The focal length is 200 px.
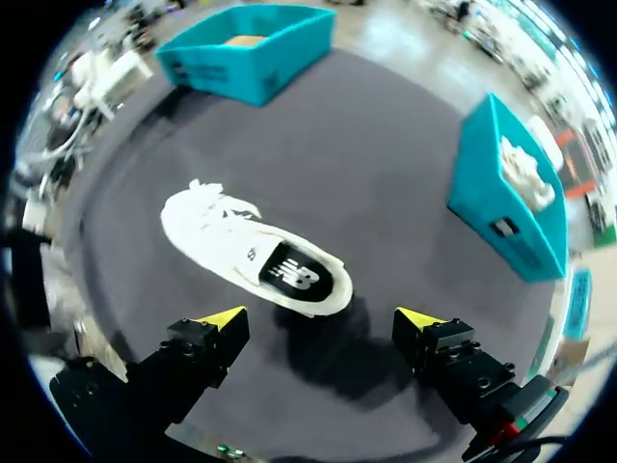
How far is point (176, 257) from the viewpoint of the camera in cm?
27.3

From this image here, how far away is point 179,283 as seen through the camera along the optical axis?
10.49 inches

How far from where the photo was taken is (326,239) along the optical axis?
300 mm

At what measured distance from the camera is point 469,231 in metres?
0.326

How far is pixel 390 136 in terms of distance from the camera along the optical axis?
34.4cm

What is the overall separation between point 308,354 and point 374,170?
316 millimetres

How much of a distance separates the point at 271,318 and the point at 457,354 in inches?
10.28

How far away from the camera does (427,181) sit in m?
0.334

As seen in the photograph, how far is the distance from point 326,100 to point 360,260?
12.57 inches

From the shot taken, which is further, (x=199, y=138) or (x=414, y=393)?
(x=199, y=138)

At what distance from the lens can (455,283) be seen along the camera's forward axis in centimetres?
30.6

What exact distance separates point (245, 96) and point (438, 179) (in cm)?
41.6

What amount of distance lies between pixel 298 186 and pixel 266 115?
170 mm

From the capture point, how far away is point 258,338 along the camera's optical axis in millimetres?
266

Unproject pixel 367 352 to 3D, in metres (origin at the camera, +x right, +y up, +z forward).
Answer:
(0.072, -0.180, 0.276)

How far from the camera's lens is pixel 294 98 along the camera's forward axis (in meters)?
0.341

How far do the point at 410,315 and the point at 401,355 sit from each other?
0.829 ft

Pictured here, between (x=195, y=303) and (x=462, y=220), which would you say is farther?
(x=462, y=220)

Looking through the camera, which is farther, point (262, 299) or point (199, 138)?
point (199, 138)

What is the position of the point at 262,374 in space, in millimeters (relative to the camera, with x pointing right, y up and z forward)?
(-92, -215, 255)

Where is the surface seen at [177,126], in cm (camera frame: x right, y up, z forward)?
(-31.4, 24.1, 31.2)
